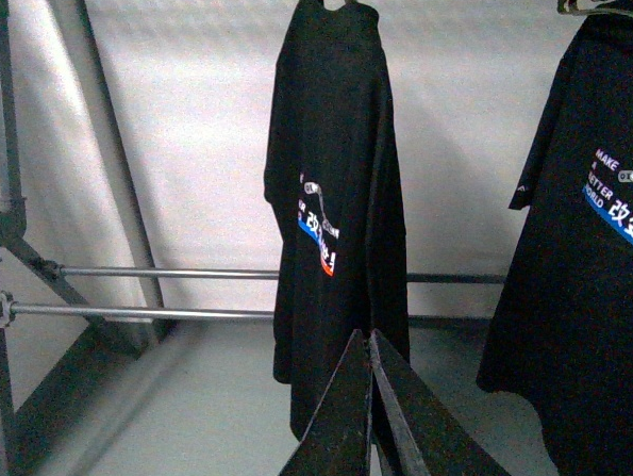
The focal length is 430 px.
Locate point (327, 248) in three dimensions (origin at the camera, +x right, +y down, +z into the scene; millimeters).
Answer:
(11, 10, 415)

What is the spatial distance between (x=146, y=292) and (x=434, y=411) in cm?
164.5

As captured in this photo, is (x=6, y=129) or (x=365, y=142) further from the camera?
(x=6, y=129)

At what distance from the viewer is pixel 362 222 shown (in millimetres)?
337

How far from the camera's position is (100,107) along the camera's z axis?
130.7 cm

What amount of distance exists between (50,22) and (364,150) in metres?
1.214

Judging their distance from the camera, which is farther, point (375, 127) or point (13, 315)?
point (13, 315)

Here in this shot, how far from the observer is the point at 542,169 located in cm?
70.5

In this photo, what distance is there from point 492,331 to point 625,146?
1.414ft

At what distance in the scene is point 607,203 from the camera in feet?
1.952

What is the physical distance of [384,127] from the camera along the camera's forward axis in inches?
12.16

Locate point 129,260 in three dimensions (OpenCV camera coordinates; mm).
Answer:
(-678, 81, 1538)

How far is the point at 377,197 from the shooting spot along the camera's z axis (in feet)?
1.047

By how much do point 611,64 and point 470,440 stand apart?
0.699 metres

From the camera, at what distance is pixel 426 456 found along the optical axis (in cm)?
6.2

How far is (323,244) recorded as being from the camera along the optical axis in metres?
0.431
